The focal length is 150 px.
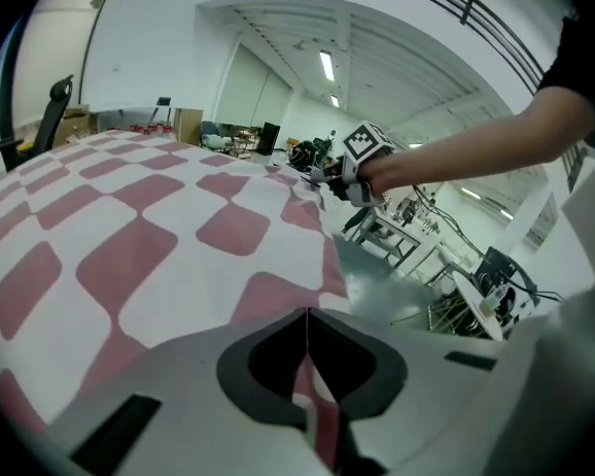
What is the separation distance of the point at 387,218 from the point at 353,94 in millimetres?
4277

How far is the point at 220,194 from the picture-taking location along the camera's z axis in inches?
6.81

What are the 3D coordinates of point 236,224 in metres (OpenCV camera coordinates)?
(-0.061, -0.014, 0.149)

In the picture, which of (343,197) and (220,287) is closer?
(220,287)

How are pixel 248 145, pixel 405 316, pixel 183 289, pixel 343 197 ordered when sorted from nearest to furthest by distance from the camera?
pixel 183 289, pixel 343 197, pixel 405 316, pixel 248 145

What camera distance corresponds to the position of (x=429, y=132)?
111.55 inches

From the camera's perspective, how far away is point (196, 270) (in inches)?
4.50

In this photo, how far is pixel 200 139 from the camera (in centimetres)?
239.8

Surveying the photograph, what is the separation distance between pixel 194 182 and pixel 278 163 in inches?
61.93

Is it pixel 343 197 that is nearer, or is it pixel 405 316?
pixel 343 197

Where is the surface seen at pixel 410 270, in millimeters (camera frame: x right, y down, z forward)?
(1711, 510, 2018)

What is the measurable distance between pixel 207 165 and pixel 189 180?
83 mm

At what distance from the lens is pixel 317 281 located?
133 mm

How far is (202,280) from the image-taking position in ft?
0.365

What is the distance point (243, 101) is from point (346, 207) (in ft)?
12.436

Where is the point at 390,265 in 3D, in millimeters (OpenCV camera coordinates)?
(1277, 385, 1918)

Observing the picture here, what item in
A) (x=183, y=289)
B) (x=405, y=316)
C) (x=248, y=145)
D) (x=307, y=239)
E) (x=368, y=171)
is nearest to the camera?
(x=183, y=289)

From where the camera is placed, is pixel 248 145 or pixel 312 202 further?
pixel 248 145

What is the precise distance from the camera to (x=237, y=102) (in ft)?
9.438

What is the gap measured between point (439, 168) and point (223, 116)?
4.212 metres

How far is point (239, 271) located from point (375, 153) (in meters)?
0.283

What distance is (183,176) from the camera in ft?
0.661

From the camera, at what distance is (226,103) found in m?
2.631
